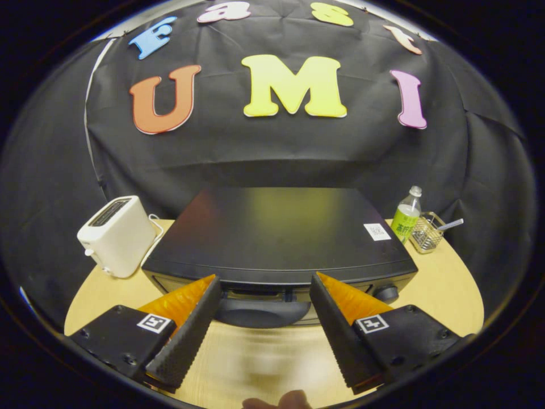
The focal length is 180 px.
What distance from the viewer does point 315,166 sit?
1.980 feet

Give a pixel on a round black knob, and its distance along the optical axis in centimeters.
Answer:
(386, 293), 15.3 centimeters

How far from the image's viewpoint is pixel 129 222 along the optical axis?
35.0 cm

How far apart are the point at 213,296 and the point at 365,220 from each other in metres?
0.224

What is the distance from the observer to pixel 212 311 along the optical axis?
102 mm

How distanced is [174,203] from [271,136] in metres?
0.455

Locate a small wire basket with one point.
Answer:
[427,233]

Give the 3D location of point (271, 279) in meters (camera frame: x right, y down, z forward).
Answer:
(-0.001, 0.079, 0.154)

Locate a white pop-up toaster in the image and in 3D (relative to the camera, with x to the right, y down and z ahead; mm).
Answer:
(117, 236), at (-358, 82, 301)

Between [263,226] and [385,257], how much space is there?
15.7cm

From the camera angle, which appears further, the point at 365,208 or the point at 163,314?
the point at 365,208

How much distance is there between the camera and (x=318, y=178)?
624mm

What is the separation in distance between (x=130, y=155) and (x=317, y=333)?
33.33 inches

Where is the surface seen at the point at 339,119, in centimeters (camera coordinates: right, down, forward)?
(22.8, -33.1, 52.9)

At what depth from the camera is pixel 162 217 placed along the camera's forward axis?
2.181 ft

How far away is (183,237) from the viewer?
0.693ft

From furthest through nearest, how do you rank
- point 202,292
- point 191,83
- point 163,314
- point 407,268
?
1. point 191,83
2. point 407,268
3. point 202,292
4. point 163,314

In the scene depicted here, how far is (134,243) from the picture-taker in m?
0.362

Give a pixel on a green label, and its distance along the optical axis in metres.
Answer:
[403, 220], 0.333 metres

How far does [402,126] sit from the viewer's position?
50.5 centimetres

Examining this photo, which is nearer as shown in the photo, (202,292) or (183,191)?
(202,292)
